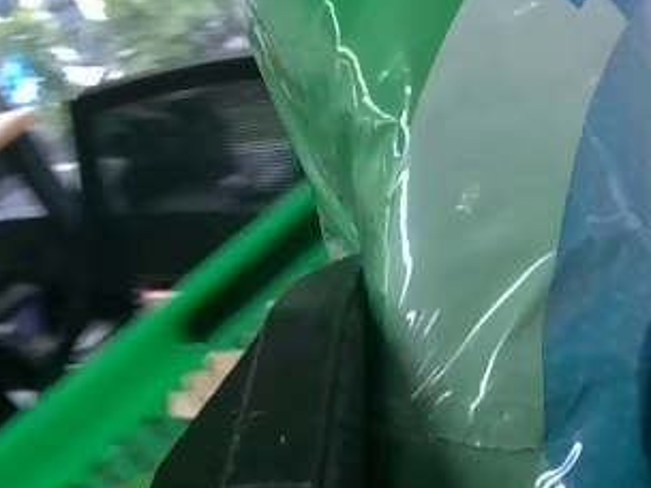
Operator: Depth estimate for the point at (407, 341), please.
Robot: 76 millimetres
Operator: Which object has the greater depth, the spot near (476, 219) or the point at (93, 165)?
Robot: the point at (93, 165)
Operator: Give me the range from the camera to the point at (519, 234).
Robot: 73 millimetres
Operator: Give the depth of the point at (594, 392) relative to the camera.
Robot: 70 millimetres
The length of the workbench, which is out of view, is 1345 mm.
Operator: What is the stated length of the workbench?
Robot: 1345 mm
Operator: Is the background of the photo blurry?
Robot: Yes, it is blurry.
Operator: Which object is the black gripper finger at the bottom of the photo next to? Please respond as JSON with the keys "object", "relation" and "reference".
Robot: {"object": "black gripper finger", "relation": "next to", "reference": "shiny plastic packet"}
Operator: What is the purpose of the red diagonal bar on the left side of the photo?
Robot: The diagonal bar is green, not red; its purpose is unclear.
